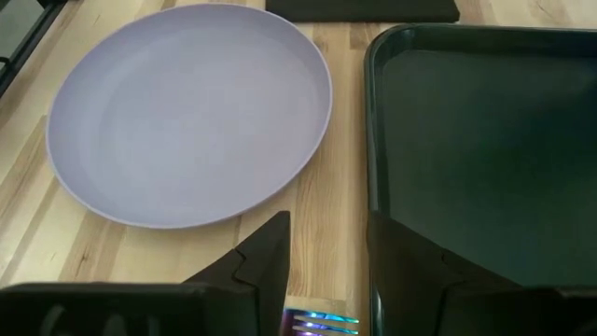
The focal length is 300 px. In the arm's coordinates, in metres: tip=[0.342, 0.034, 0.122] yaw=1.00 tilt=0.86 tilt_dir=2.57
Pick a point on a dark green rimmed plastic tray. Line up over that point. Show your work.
Dark green rimmed plastic tray: at (485, 140)
Going straight down, the gripper lands at: (314, 281)
Offset right in the picture: about 0.162 m
Offset up in the picture: about 0.123 m
Picture right, in the arm's axes = (cos(yaw), sin(yaw)) = (cos(1.00), sin(1.00)) = (0.540, 0.841)
Picture up, in the arm's axes = (-sin(yaw), cos(yaw)) = (-0.841, 0.540)
Move = offset right * picture right + offset up * picture up = 0.162 * (0.540, 0.841) + 0.123 * (-0.841, 0.540) = (-0.016, 0.203) m
New position = tip + move = (0.342, 0.034) + (-0.016, 0.203) = (0.326, 0.237) m
Length of the move = sqrt((-0.016)^2 + 0.203^2) = 0.204 m
Lined up already (within 0.02 m)? 0.204 >= 0.02, so no
